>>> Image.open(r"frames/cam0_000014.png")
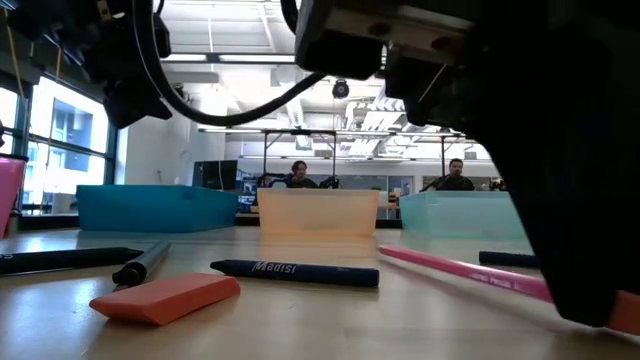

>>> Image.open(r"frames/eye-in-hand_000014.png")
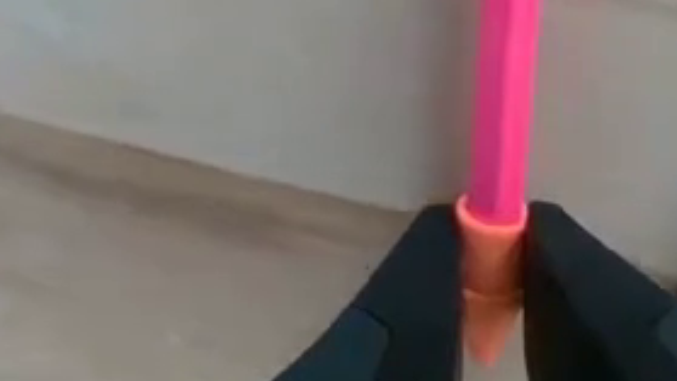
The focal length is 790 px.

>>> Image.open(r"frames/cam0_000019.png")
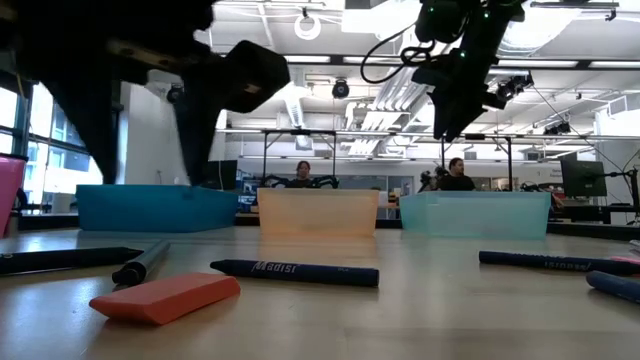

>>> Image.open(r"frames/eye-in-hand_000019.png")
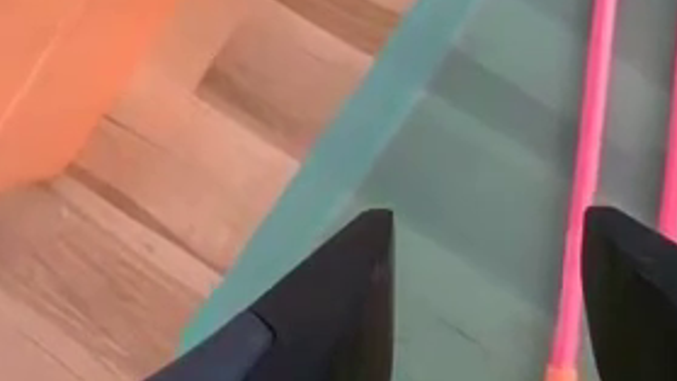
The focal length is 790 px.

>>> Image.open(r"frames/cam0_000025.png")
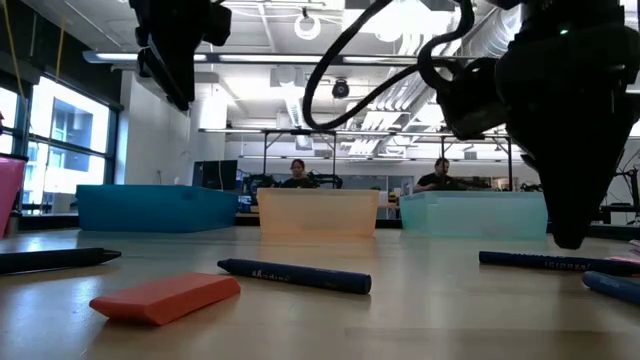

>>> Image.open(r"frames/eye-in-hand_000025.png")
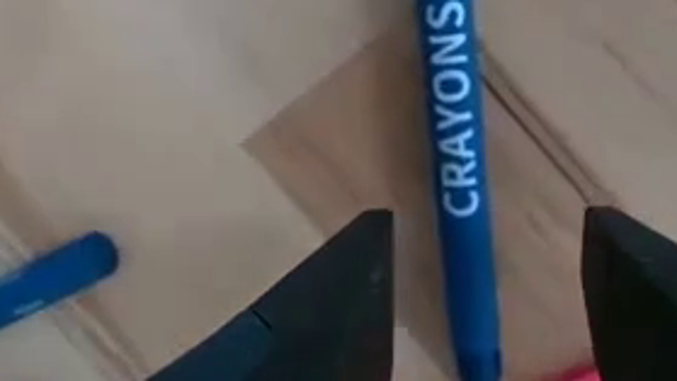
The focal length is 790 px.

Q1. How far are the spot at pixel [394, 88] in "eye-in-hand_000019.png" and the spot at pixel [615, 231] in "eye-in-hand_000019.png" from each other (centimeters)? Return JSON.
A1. {"answer_cm": 18.4}

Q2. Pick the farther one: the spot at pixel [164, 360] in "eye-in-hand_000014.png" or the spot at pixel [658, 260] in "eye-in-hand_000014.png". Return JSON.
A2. {"answer": "spot at pixel [164, 360] in \"eye-in-hand_000014.png\""}

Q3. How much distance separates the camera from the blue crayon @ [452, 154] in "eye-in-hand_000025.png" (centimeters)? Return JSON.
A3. {"answer_cm": 11.2}

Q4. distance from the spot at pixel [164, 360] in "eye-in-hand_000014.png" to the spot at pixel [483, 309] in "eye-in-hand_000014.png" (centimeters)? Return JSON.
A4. {"answer_cm": 5.4}

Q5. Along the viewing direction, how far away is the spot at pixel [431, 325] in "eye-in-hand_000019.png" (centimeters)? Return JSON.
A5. {"answer_cm": 27.0}

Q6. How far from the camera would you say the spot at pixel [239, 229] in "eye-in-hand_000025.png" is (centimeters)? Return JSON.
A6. {"answer_cm": 13.2}

